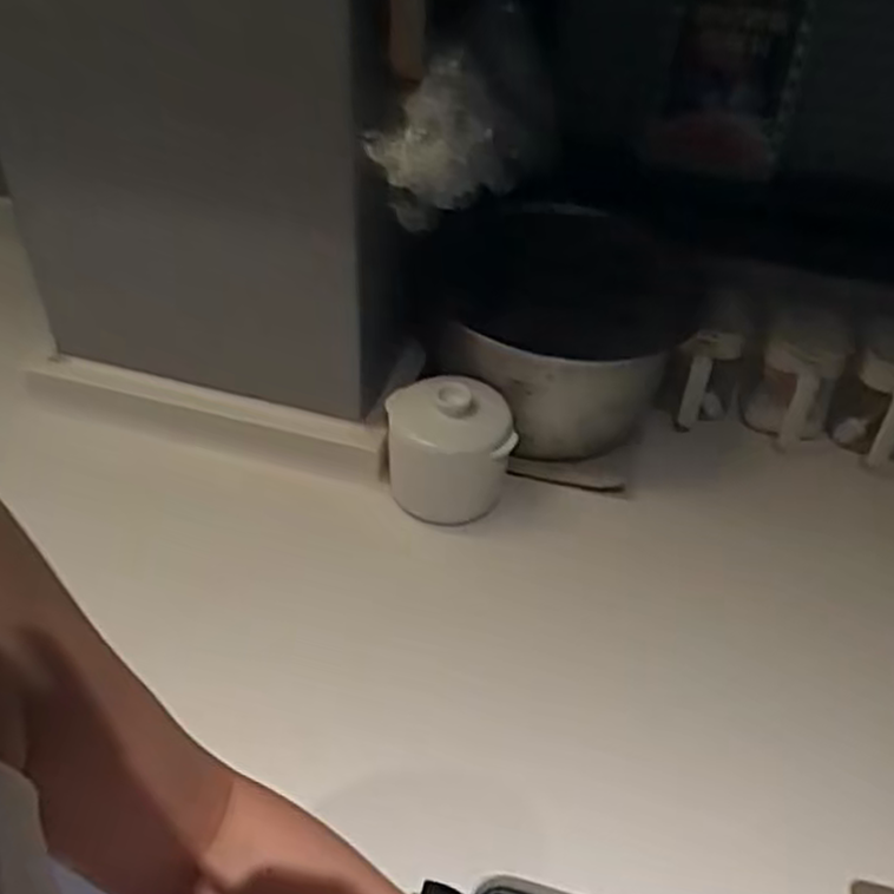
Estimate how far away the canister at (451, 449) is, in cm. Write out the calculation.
Opposite edges: (451, 374), (451, 525)
Real span ≈ 13.1 cm
Span in the image = 525 − 374 = 151 px
Focal length ≈ 900 px
Depth = focal length × real span ÷ span in the image = 900 × 13.1 ÷ 151 = 78.1 cm
